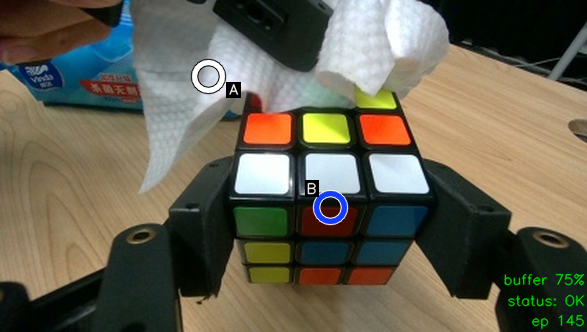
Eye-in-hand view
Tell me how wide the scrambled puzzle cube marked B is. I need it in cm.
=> 5.4 centimetres
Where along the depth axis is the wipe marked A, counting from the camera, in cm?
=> 10.3 centimetres
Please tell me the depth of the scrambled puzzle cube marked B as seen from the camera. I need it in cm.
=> 7.9 centimetres
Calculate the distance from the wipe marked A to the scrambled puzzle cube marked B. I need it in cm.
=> 6.2 centimetres
